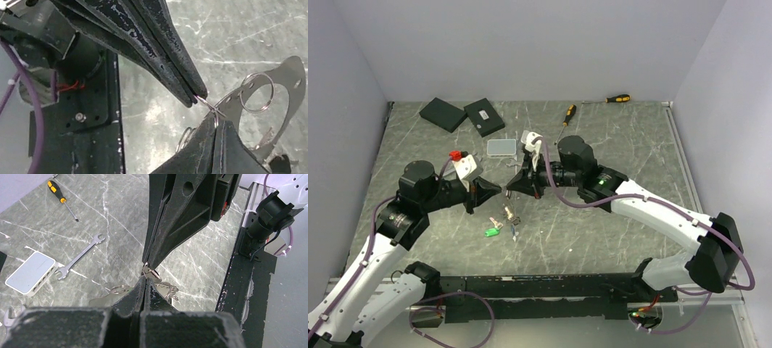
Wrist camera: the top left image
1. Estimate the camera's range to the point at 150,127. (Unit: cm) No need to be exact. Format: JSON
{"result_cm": 45}
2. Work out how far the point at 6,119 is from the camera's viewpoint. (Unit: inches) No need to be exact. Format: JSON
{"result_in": 21}
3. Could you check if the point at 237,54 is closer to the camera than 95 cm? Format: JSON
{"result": true}
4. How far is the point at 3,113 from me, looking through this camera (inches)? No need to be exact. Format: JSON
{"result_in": 21}
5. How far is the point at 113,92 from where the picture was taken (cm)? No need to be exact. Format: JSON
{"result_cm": 49}
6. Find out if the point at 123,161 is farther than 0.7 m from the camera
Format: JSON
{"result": false}
